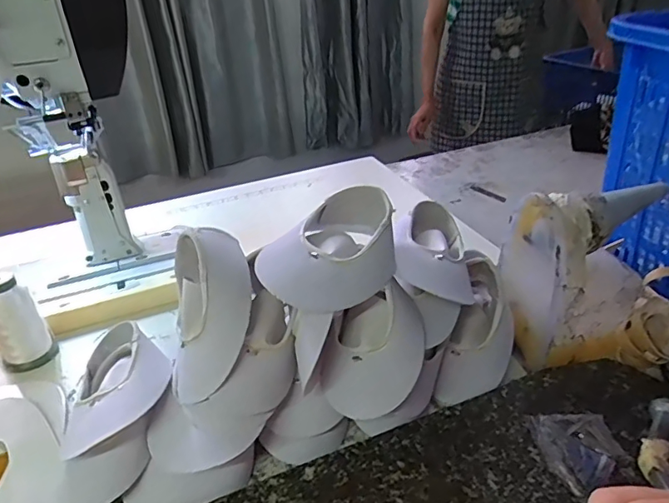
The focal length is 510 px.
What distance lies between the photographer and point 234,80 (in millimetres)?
2093

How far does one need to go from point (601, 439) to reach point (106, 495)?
1.528 ft

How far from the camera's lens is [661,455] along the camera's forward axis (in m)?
0.449

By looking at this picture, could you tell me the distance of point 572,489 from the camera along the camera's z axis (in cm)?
45.2

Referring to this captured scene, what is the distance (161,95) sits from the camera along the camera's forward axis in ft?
6.333

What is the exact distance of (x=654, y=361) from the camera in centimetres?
56.1

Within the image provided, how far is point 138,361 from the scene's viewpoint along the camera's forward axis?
1.678ft

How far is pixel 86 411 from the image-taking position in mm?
469

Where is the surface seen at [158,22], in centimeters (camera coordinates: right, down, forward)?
(-63.1, -82.0, 181.5)

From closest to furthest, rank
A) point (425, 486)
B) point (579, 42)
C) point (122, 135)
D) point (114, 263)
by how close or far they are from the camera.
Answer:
point (425, 486) < point (114, 263) < point (122, 135) < point (579, 42)

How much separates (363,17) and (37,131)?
1.679 meters

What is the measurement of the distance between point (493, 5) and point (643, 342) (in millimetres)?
1277

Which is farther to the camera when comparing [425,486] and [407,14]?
[407,14]

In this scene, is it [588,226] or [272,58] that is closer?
[588,226]

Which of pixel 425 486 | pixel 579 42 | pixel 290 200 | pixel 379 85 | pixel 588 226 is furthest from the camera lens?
pixel 579 42

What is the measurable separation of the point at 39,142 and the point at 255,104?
1.542 metres

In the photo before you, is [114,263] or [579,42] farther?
[579,42]

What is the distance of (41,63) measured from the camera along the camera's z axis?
0.620 metres

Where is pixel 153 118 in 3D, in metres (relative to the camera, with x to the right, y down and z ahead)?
(-0.707, -0.519, 1.978)

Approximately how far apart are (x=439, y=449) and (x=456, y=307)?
139 millimetres

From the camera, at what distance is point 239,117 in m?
2.154

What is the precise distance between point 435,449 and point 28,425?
1.391ft

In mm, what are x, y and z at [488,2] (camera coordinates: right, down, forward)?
(458, -744, 1510)
